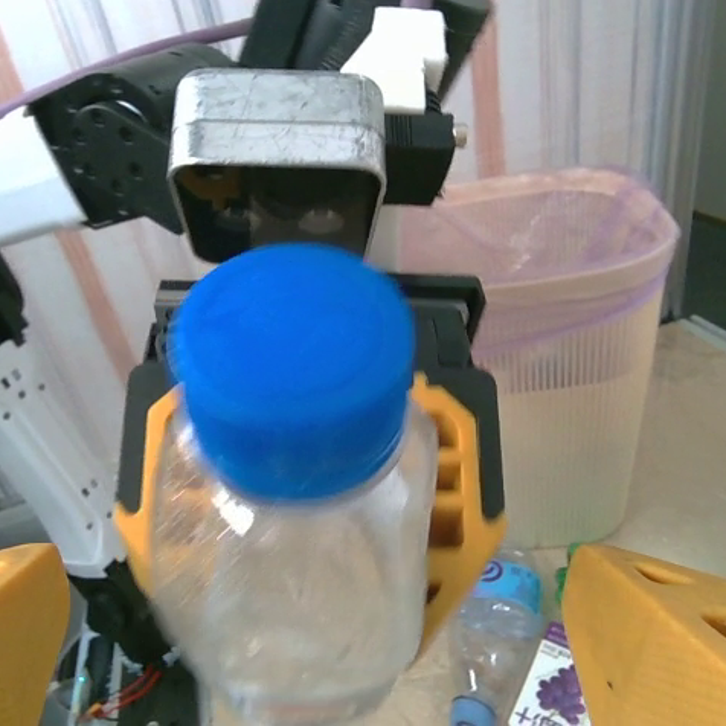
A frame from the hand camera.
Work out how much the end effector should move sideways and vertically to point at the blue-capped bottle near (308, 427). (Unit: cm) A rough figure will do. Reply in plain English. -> Getting the TCP in line with the blue-capped bottle near (308, 427) takes 0 centimeters to the left and 3 centimeters up.
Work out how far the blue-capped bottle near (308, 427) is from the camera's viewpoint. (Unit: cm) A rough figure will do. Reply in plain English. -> As far as I can tell, the blue-capped bottle near (308, 427) is 7 centimeters from the camera.
